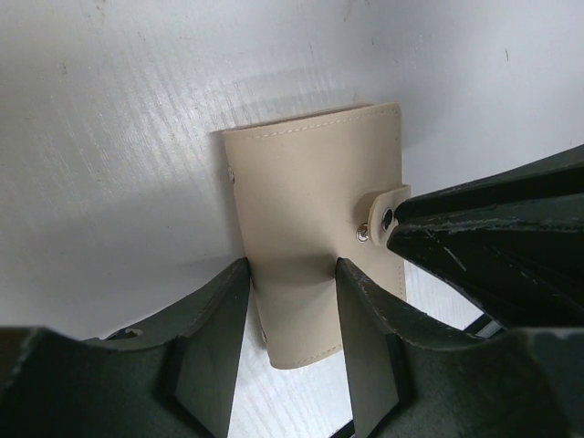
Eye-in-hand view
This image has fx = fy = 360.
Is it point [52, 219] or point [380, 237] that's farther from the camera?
Point [380, 237].

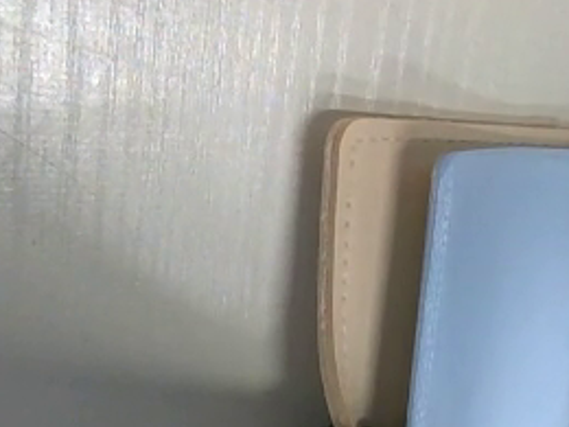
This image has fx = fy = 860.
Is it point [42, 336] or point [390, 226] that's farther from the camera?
Point [390, 226].

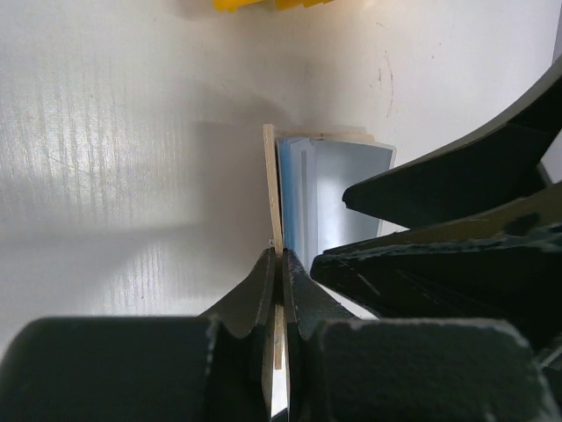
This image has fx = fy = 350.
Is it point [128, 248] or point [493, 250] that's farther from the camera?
Point [128, 248].

